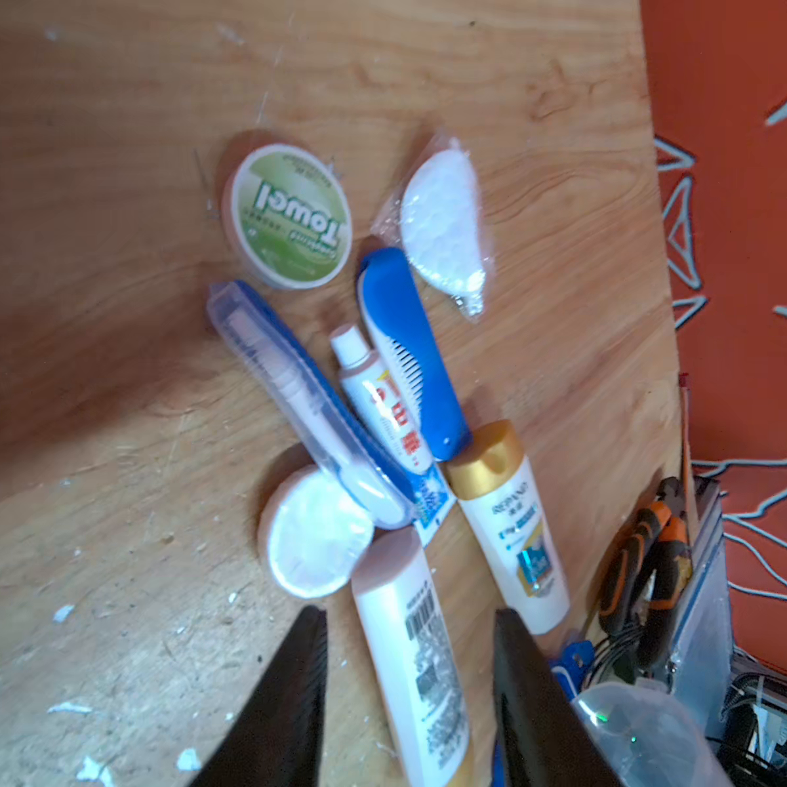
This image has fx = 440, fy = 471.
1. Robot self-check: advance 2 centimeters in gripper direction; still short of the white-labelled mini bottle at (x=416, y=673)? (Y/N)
Y.
